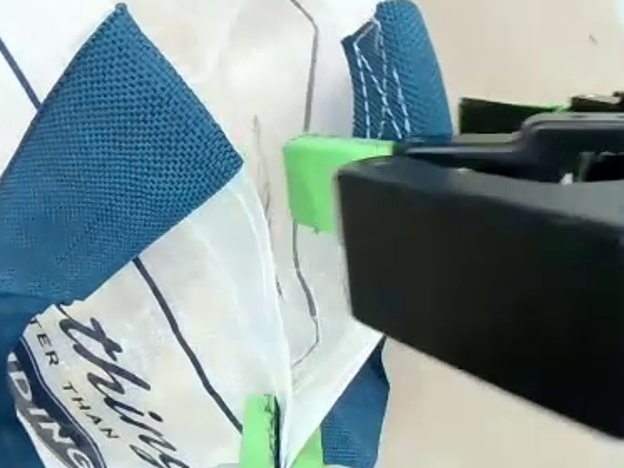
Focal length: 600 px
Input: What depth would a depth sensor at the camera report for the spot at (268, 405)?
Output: Approximately 13.2 cm
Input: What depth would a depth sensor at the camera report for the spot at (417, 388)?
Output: Approximately 45.6 cm
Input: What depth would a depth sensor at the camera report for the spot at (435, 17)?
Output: Approximately 49.7 cm
